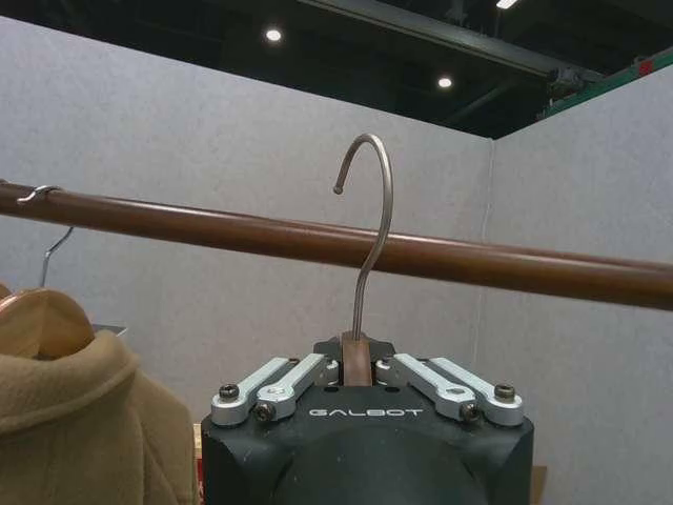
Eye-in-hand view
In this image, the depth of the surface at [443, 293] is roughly 205.6 centimeters.
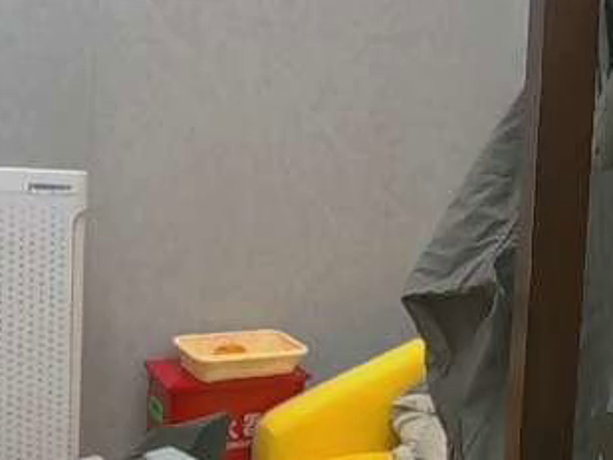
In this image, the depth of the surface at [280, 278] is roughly 208.3 centimeters.
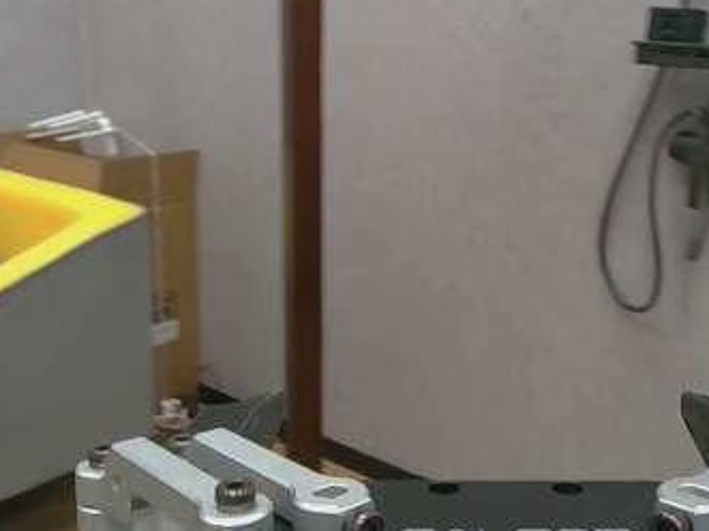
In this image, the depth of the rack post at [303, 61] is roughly 90.3 centimeters.
